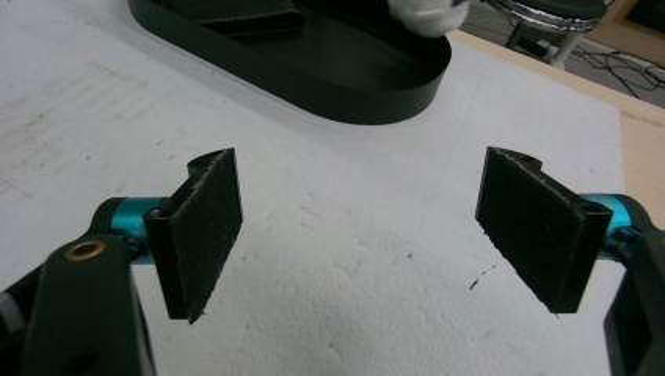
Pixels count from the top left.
Prompt: Taking depth into account, what's the distance between pixel column 356, row 342 and pixel column 72, row 19? Use a full sentence.
Response: A string stretched from pixel column 356, row 342 to pixel column 72, row 19 would measure 0.326 m.

Prompt: Looking at this photo, what's the depth of pixel column 549, row 27? Use a full sentence.
Response: The z-distance from the camera to pixel column 549, row 27 is 0.825 m.

Prompt: At what distance from the camera does pixel column 55, row 187 appear? Use a full sentence.
Response: From the viewpoint of this photo, pixel column 55, row 187 is 0.178 m away.

Prompt: Compare pixel column 259, row 148 with pixel column 82, row 39: which one is closer to the camera? Use a full sentence.
Response: Checking pixel column 259, row 148 against pixel column 82, row 39, the one with less depth is pixel column 259, row 148.

